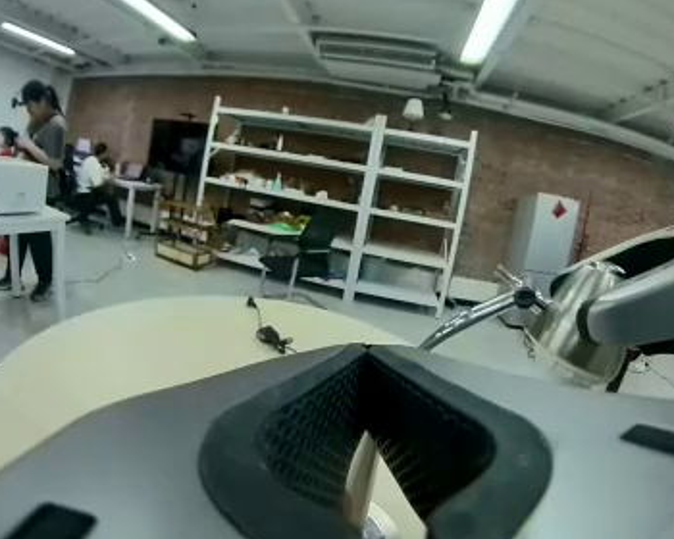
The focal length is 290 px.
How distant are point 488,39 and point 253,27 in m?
2.35

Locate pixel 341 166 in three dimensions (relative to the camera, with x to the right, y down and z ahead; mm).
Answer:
(41, -1056, 2857)

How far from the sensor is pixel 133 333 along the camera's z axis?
2.079 ft

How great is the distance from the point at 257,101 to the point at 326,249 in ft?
8.08

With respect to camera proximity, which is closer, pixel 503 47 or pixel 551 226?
pixel 503 47

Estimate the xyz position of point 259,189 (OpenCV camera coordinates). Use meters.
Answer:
(-0.871, -0.858, 3.075)

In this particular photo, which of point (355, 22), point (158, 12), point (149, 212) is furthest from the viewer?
point (149, 212)

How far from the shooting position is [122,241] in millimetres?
3290

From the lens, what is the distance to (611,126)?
7.622 ft

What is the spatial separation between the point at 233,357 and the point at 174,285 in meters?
2.30

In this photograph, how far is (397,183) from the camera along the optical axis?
3.20 meters

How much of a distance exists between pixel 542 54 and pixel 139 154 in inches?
216.94

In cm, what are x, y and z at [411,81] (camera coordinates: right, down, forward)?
(83.0, -210.5, 276.6)

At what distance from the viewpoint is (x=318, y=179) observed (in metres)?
3.34

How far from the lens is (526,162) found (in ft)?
9.65

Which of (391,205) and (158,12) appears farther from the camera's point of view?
(391,205)

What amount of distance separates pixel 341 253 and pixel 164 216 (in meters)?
2.40

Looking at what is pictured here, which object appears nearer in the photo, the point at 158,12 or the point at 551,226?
the point at 158,12

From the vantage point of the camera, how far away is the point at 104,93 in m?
3.79

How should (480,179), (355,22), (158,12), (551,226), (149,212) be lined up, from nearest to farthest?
(158,12), (355,22), (551,226), (480,179), (149,212)

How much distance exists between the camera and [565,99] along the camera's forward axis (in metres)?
2.63

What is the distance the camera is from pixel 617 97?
6.898 feet

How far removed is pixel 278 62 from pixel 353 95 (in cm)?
114.3
